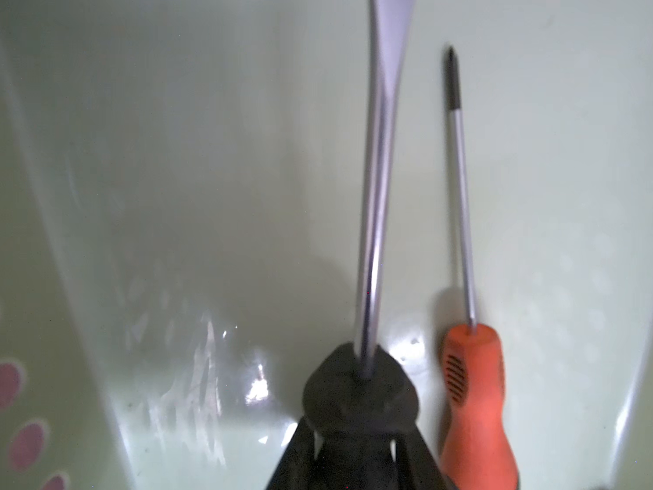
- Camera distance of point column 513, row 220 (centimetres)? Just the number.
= 8.9
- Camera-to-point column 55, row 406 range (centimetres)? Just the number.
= 8.4
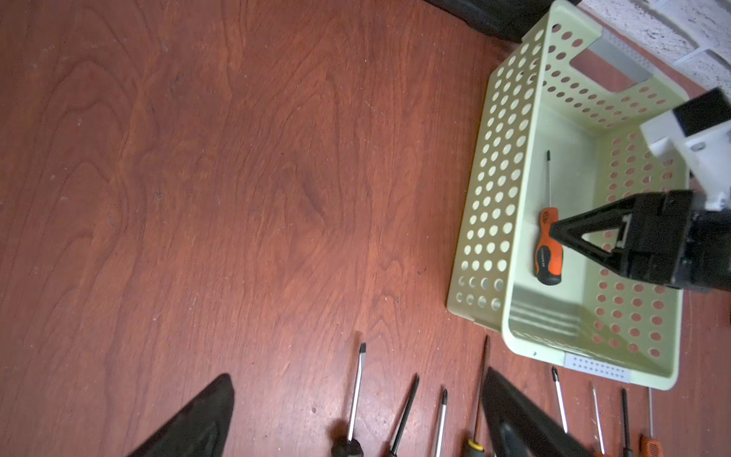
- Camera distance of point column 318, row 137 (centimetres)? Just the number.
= 24.6
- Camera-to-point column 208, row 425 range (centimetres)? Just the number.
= 7.4
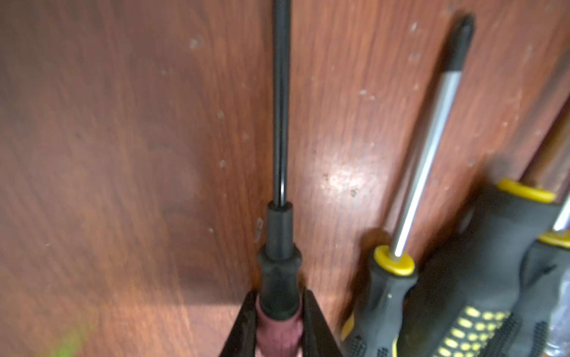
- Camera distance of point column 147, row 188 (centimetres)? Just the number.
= 6.8
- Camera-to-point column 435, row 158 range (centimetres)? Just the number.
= 7.2
